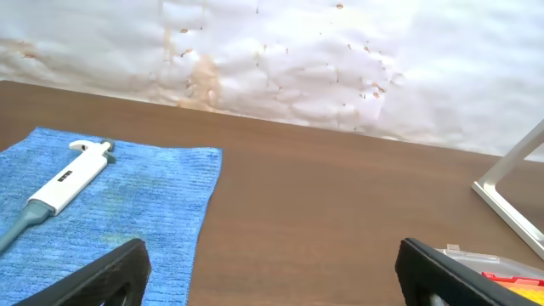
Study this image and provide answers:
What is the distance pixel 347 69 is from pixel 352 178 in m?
0.240

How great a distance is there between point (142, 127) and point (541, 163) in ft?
2.944

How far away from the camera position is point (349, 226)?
0.367 metres

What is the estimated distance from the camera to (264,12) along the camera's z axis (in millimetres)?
524

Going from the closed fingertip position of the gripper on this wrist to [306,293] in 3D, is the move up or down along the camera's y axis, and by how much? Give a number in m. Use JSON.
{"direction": "down", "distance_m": 0.103}

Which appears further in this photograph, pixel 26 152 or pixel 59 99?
pixel 59 99

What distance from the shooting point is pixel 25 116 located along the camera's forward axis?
0.473 metres

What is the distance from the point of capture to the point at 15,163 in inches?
14.31

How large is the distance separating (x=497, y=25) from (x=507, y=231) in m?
0.399

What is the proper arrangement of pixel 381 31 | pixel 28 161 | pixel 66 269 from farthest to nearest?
pixel 381 31, pixel 28 161, pixel 66 269

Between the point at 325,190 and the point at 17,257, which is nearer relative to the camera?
the point at 17,257

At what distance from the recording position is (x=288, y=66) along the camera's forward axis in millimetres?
571

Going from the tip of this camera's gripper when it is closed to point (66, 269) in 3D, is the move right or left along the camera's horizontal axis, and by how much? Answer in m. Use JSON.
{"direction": "left", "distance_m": 0.185}

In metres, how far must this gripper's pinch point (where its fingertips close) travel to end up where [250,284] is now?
0.200

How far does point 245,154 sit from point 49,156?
0.286 m

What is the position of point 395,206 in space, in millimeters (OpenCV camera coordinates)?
(199, 81, 422)

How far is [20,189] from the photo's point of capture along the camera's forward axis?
0.327 meters

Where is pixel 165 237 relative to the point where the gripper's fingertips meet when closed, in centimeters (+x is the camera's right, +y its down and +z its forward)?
(-11.1, 5.6, 20.5)

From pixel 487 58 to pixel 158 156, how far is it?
2.192 ft

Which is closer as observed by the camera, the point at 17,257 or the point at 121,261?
the point at 121,261

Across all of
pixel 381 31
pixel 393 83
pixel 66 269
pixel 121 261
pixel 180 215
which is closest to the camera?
pixel 121 261

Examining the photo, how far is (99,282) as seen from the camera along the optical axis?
0.075m

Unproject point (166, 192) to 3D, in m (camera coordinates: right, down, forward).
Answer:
(-0.131, 0.050, 0.362)

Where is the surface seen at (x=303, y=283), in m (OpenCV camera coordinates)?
(0.039, 0.133, 0.283)

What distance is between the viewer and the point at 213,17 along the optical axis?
52.8 centimetres

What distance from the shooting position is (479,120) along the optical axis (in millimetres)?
624

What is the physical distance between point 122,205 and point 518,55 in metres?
0.772
